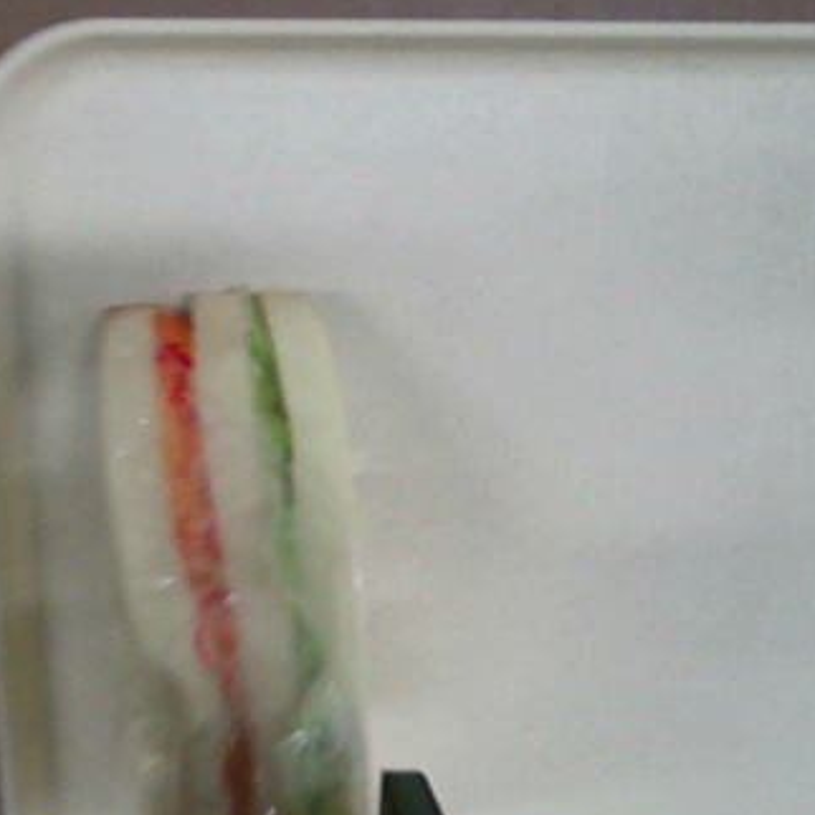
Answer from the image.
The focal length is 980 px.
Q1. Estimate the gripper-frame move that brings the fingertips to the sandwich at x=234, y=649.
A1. 0.5 cm right, 1.1 cm up, 0.4 cm forward

